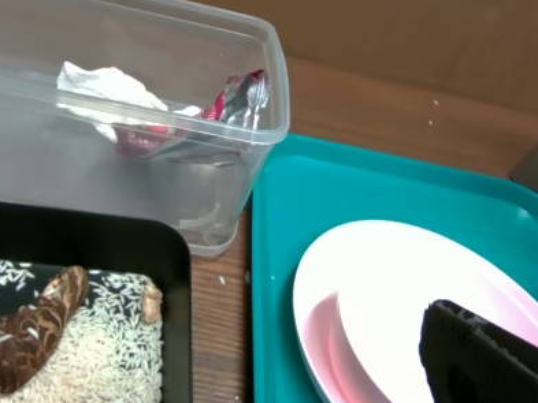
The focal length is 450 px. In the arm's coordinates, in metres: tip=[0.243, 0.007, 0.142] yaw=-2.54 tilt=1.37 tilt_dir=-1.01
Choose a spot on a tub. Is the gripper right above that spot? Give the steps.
Tub: pixel (237, 148)
Where the gripper would land: below the image
Offset right in the image ≈ 0.028 m
Offset up in the image ≈ 0.146 m
Image right, in the arm's axes = (cos(yaw), sin(yaw)) = (cos(-2.54), sin(-2.54)) = (-0.824, -0.566)
Image up, in the arm's axes = (-sin(yaw), cos(yaw)) = (0.566, -0.824)
Move = offset right × image right + offset up × image up = 0.028 × (-0.824, -0.566) + 0.146 × (0.566, -0.824) = (0.060, -0.136) m
New position = tip + move = (0.243, 0.007) + (0.060, -0.136) = (0.303, -0.129) m
Length of the move = √(0.060² + (-0.136)²) = 0.149 m
Lined up (within 0.02 m)? 0.149 ≥ 0.02, so no
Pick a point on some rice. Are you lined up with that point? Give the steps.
Rice: pixel (100, 338)
Where the gripper would land: below the image
Offset right in the image ≈ -0.026 m
Offset up in the image ≈ 0.076 m
Image right, in the arm's axes = (cos(yaw), sin(yaw)) = (cos(-2.54), sin(-2.54)) = (-0.824, -0.566)
Image up, in the arm's axes = (-sin(yaw), cos(yaw)) = (0.566, -0.824)
Move = offset right × image right + offset up × image up = -0.026 × (-0.824, -0.566) + 0.076 × (0.566, -0.824) = (0.064, -0.048) m
New position = tip + move = (0.243, 0.007) + (0.064, -0.048) = (0.307, -0.041) m
Length of the move = √(0.064² + (-0.048)²) = 0.080 m
Lined up (within 0.02 m)? 0.080 ≥ 0.02, so no
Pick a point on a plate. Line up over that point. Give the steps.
Plate: pixel (389, 283)
Where the gripper would land: below the image
Offset right in the image ≈ 0.159 m
Offset up in the image ≈ 0.138 m
Image right, in the arm's axes = (cos(yaw), sin(yaw)) = (cos(-2.54), sin(-2.54)) = (-0.824, -0.566)
Image up, in the arm's axes = (-sin(yaw), cos(yaw)) = (0.566, -0.824)
Move = offset right × image right + offset up × image up = 0.159 × (-0.824, -0.566) + 0.138 × (0.566, -0.824) = (-0.053, -0.204) m
New position = tip + move = (0.243, 0.007) + (-0.053, -0.204) = (0.190, -0.197) m
Length of the move = √((-0.053)² + (-0.204)²) = 0.211 m
Lined up to begin with (within 0.02 m)? 0.211 ≥ 0.02, so no
